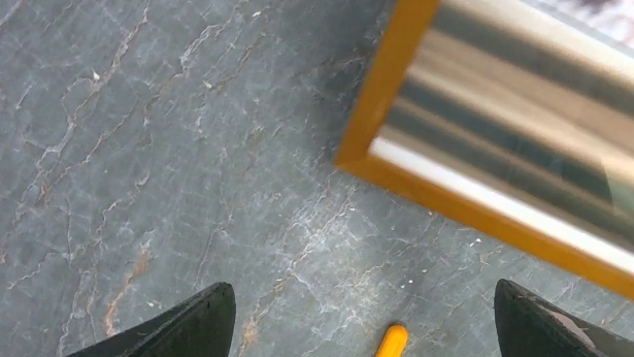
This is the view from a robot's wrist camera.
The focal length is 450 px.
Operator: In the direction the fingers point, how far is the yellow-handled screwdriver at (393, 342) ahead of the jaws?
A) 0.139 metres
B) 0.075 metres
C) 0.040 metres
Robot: B
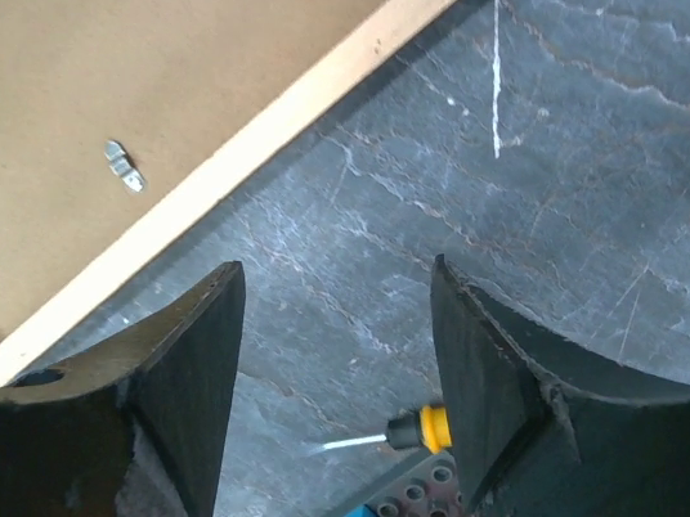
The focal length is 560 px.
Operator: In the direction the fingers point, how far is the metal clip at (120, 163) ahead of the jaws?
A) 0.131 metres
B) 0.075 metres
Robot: B
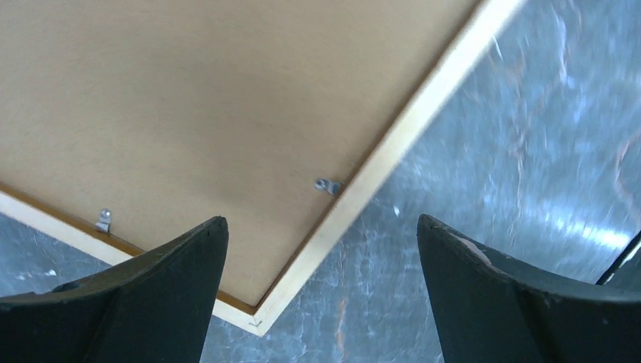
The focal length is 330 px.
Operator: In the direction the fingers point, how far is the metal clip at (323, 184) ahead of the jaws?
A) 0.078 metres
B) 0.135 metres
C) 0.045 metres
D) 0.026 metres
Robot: C
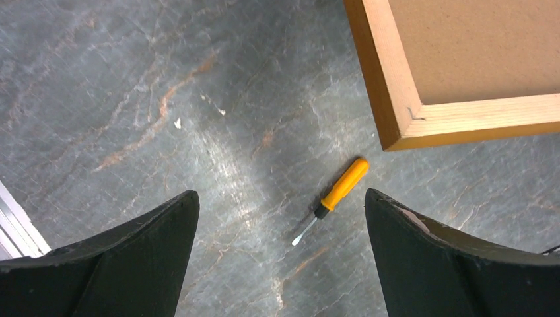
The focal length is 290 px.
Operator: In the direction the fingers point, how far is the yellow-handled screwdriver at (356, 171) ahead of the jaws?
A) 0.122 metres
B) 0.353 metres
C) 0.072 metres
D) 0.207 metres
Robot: A
